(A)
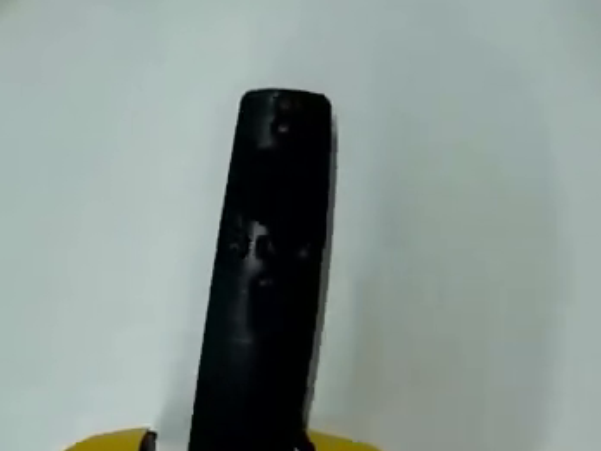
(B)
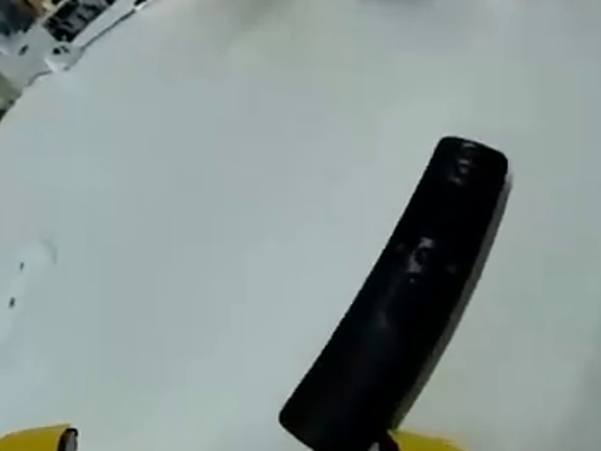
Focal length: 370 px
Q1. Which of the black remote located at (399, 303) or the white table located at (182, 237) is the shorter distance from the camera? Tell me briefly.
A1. Pretty sure it's the black remote.

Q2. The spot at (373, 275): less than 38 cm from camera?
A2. yes

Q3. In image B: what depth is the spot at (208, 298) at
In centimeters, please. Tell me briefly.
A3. Maybe 18.5 cm.

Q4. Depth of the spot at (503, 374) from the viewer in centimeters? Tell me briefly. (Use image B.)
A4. Estimated at 12.4 cm.

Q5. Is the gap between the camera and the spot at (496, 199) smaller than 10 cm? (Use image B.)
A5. no

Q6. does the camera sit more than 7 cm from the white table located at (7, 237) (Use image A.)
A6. yes

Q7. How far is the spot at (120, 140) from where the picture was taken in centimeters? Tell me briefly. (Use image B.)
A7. About 29.5 cm.

